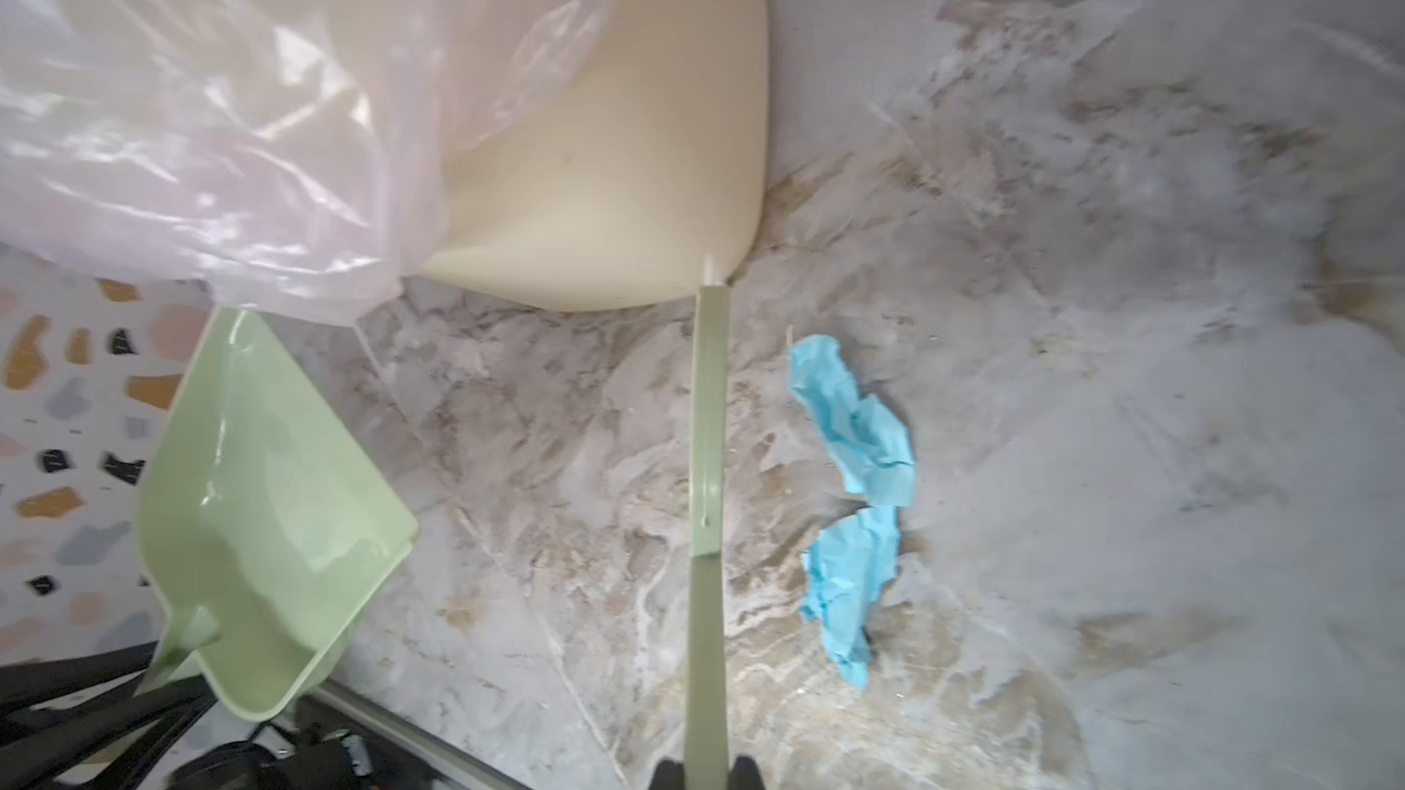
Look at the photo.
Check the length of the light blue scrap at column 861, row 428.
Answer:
97 millimetres
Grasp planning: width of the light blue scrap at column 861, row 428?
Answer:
34 millimetres
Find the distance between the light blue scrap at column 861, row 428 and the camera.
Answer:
283 millimetres
